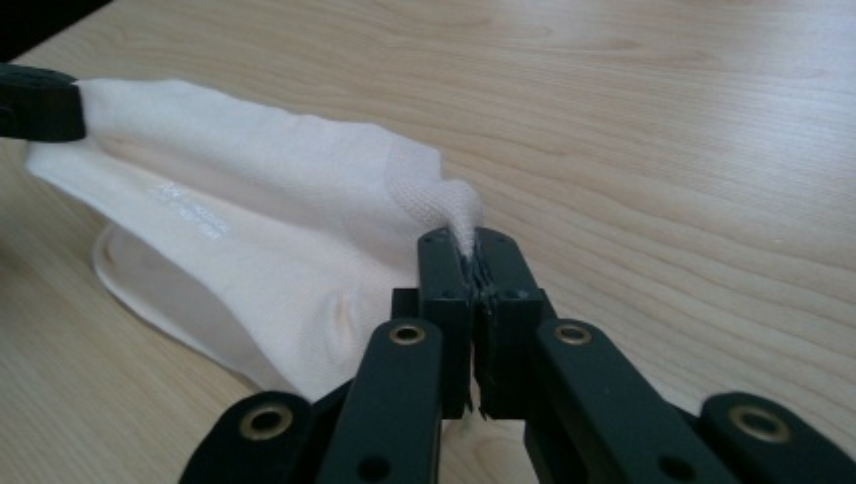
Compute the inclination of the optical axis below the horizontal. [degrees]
53 degrees

